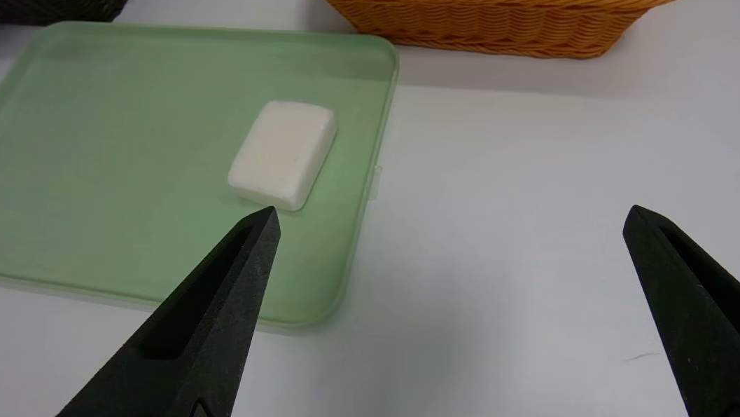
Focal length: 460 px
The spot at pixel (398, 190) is 0.0 cm above the work surface.
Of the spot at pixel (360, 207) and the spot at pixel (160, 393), the spot at pixel (360, 207) is lower.
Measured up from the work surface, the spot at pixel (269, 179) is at 2.9 cm.
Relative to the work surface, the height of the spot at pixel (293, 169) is 2.9 cm.
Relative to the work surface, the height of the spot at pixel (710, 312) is 22.1 cm.
